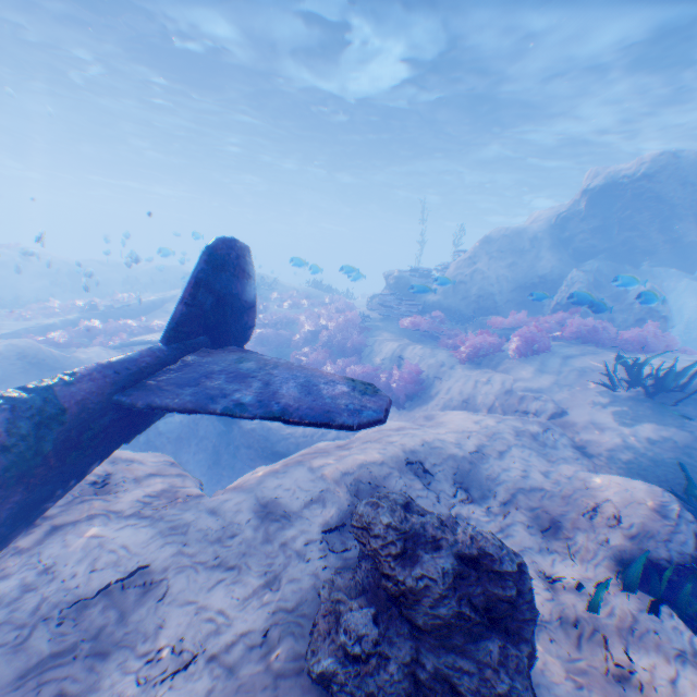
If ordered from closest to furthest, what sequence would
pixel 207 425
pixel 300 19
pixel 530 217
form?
1. pixel 207 425
2. pixel 300 19
3. pixel 530 217

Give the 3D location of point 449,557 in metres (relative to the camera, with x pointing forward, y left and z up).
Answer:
(2.50, -0.72, -1.49)

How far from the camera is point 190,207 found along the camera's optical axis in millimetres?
58188

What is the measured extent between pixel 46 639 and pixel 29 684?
249 mm

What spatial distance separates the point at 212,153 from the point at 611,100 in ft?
90.9

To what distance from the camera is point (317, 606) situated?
2.88 metres

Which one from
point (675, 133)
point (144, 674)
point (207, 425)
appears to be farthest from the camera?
point (675, 133)

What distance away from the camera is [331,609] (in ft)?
8.02

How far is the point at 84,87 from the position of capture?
20.2 m

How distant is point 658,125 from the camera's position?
1838 centimetres

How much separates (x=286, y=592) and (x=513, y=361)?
8509mm

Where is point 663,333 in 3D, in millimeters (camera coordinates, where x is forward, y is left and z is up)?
(10203, -9231, 430)

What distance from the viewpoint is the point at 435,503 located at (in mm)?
4473

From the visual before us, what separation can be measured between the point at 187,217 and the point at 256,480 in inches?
3080

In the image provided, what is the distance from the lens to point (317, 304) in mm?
21203

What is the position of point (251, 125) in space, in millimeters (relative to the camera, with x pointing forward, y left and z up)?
(23281, 6511, 14878)

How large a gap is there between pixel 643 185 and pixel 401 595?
15.8 meters

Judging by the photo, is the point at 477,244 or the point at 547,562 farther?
the point at 477,244

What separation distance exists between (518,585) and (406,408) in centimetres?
742

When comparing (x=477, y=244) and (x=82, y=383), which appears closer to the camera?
(x=82, y=383)

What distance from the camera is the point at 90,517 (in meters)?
3.24

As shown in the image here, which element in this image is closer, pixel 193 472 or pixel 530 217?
pixel 193 472

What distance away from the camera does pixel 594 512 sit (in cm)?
455
